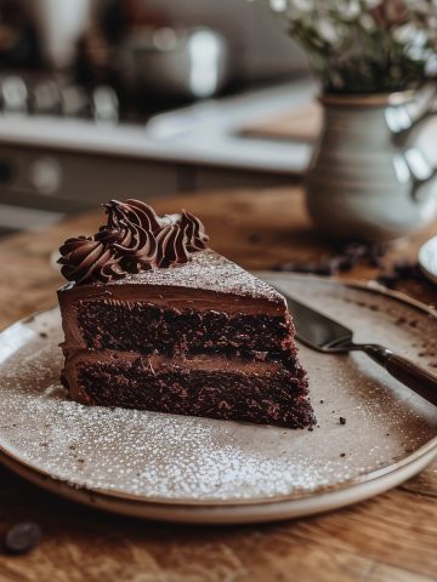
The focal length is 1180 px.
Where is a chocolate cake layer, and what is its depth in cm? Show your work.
Position in the image: (193, 386)
Endpoints: (64, 371), (305, 398)
Size in pixels = √((305 − 64)² + (398 − 371)²) = 243 px
Actual size ≈ 10.9 cm
Distance = focal length × actual size ÷ size in pixels = 1180 × 10.9 ÷ 243 = 52.9 cm
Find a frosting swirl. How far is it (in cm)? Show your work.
Position in the image: (131, 244)
Endpoints: (58, 261), (203, 226)
Size in pixels = √((203 − 58)² + (261 − 226)²) = 149 px
Actual size ≈ 6.8 cm
Distance = focal length × actual size ÷ size in pixels = 1180 × 6.8 ÷ 149 = 53.9 cm
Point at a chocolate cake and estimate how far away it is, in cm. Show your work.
Position in the image: (175, 324)
Endpoints: (61, 254), (311, 409)
Size in pixels = √((311 − 61)² + (409 − 254)²) = 294 px
Actual size ≈ 13.3 cm
Distance = focal length × actual size ÷ size in pixels = 1180 × 13.3 ÷ 294 = 53.4 cm
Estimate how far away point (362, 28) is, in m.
0.671
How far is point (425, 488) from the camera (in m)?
0.462
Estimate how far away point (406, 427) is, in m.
0.483
